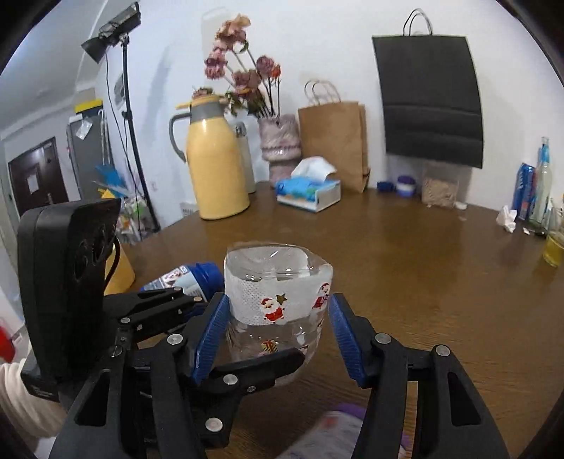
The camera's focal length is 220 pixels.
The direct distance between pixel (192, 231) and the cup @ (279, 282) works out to 43.7 cm.
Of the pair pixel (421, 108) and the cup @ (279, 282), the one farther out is pixel (421, 108).
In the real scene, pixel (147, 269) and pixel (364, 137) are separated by 63.4 cm, point to point.
